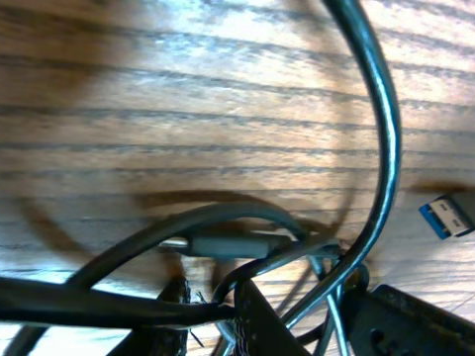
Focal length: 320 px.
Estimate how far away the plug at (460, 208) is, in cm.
11.2
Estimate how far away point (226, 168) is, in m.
0.077
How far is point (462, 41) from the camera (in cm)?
8.1
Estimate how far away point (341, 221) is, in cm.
10.6
